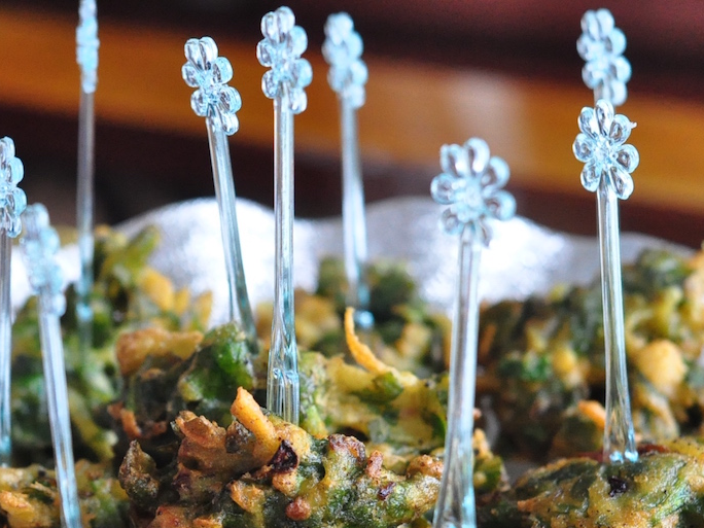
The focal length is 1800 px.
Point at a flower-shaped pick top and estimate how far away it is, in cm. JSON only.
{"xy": [471, 188], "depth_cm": 25.5}
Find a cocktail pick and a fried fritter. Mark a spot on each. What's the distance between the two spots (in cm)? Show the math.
Cocktail pick: pixel (472, 229), depth ≈ 25.8 cm
Fried fritter: pixel (271, 514), depth ≈ 28.1 cm
Offset across the image ≈ 5.1 cm
Depth offset = 28.1 − 25.8 = 2.3 cm
Total distance = √(offset across the image² + depth offset²) = √(5.1² + 2.3²) = 5.6 cm
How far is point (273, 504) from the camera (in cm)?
28.1
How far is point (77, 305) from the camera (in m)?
0.37
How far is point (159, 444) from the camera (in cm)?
30.7
